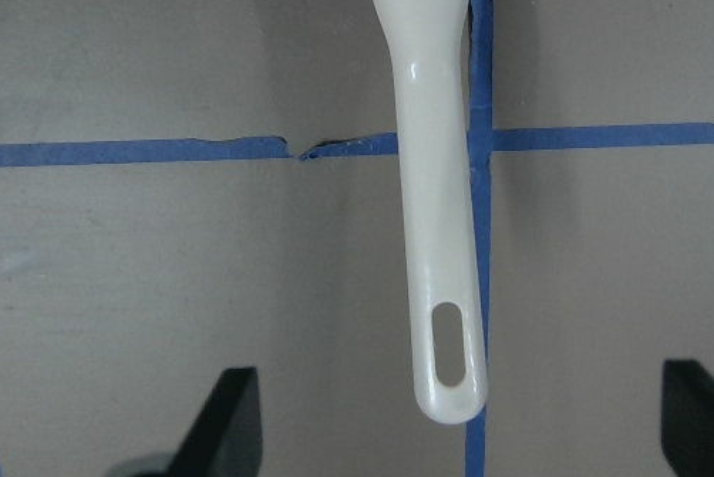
Along the approach direction, how far is the brush handle at <425, 81> past the fingertips in cm?
Answer:
Roughly 6.2 cm ahead of the tips.
Aligning with the brush handle at <425, 81>. Lateral correction? Vertical correction in cm?
Answer:
Needs 0.6 cm left and 7.1 cm up to point at the brush handle at <425, 81>.
